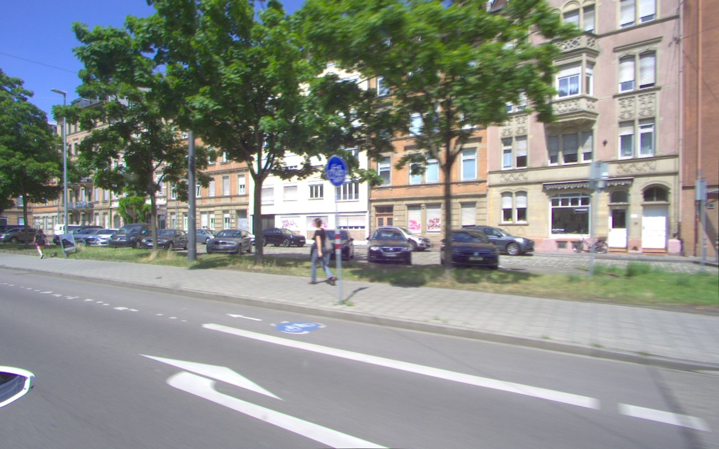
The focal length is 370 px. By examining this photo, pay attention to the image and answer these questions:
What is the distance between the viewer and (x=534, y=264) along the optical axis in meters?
16.7

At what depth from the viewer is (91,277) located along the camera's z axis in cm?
1248

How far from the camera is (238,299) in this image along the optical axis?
334 inches

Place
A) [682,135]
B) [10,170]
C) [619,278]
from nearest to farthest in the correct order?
1. [619,278]
2. [682,135]
3. [10,170]

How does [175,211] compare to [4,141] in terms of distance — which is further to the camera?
[175,211]

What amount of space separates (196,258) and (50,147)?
82.2 feet

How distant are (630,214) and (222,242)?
2273cm

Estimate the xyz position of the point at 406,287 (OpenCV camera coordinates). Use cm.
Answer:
(116, 133, 915)

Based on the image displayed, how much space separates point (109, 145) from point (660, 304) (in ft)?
65.9

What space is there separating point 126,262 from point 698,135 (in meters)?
28.3

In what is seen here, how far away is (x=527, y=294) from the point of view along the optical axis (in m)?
8.06

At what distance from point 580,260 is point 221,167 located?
34428 mm

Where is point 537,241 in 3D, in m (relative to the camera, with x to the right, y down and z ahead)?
(11.30, 0.60, 23.44)

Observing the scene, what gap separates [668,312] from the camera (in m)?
6.58

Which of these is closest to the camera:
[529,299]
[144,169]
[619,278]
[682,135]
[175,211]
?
[529,299]

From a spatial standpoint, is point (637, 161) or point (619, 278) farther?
point (637, 161)

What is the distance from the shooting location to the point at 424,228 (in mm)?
27800

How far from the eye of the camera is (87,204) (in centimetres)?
5271

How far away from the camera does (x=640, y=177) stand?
20382 millimetres

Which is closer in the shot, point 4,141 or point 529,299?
point 529,299

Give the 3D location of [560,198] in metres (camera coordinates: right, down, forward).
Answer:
(12.51, -1.96, 22.98)

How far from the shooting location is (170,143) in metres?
17.0

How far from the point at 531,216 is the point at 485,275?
591 inches
